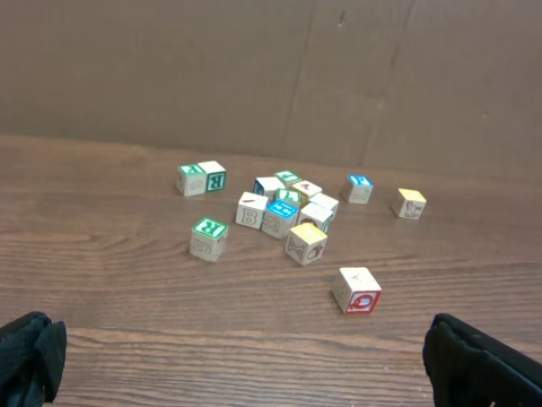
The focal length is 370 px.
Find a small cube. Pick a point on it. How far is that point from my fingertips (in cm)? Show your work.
Where the fingertips would meet: pixel (227, 334), depth ≈ 9.5 cm
Small cube: pixel (253, 202), depth ≈ 42.9 cm
Forward = object depth − fingertip depth = 42.9 − 9.5 = 33.4 cm
Right of the fingertips ≈ 2.7 cm
Down from the fingertips ≈ -3.5 cm
Straight-line distance = √(forward² + right² + down²) = √(33.4² + 2.7² + (-3.5)²) = 33.7 cm
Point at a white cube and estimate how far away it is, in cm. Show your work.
Pixel: (280, 214)
Edge pixels: (272, 234), (286, 203)
Apparent size = √((286 − 272)² + (234 − 203)²) = 34 px
True size ≈ 3.9 cm
Distance from the camera = focal length × true size ÷ apparent size = 370 × 3.9 ÷ 34 = 42.4 cm
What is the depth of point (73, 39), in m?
0.54
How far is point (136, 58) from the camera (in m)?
0.56
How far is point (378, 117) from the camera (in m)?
0.61
